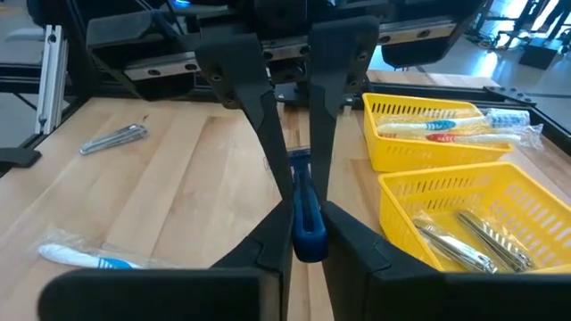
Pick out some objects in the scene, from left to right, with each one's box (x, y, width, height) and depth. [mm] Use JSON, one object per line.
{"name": "wrapped toothbrush", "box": [34, 227, 144, 42], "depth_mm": 248}
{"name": "silver nail clipper", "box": [79, 124, 69, 31], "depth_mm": 384}
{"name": "yellow plastic basket", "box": [363, 94, 149, 78], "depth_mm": 335}
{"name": "wrapped toothbrush", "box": [377, 109, 153, 27], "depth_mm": 351}
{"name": "yellow plastic basket", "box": [379, 162, 192, 110], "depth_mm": 298}
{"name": "wrapped toothbrush", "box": [384, 128, 158, 22], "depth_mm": 307}
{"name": "silver nail clipper", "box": [413, 218, 85, 56], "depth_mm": 254}
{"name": "silver nail clipper", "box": [457, 210, 78, 62], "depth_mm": 260}

